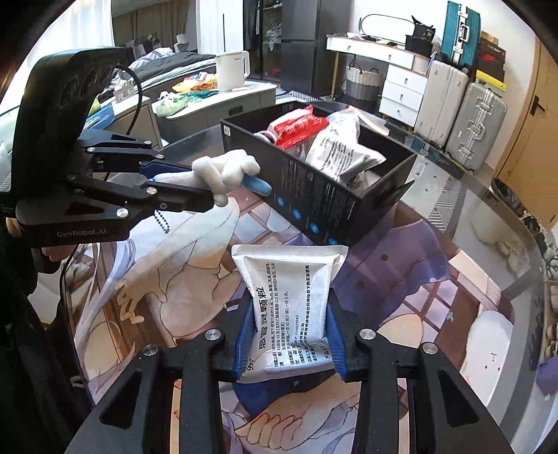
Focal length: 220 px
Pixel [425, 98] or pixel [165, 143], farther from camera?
pixel [425, 98]

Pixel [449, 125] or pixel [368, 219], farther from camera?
pixel [449, 125]

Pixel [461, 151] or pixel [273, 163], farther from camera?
pixel [461, 151]

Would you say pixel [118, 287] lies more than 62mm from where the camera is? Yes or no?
yes

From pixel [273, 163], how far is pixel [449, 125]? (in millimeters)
1758

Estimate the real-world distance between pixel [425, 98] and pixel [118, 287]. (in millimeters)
1929

